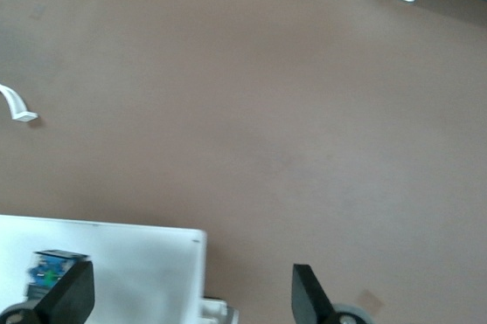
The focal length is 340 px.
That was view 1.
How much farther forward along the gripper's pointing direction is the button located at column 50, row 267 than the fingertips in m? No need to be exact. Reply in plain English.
0.10 m forward.

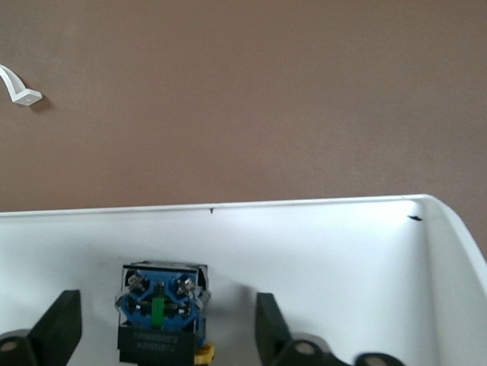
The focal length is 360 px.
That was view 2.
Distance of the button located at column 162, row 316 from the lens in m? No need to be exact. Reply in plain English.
About 0.15 m.

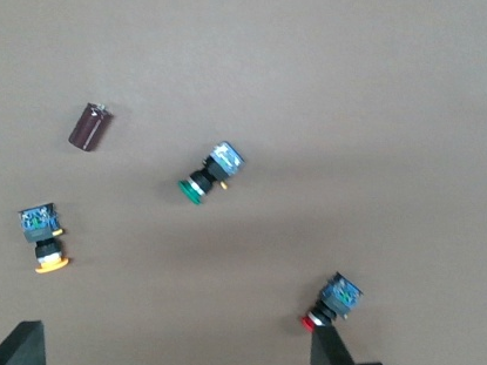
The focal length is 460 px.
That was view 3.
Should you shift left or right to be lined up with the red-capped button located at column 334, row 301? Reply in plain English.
Hmm, right.

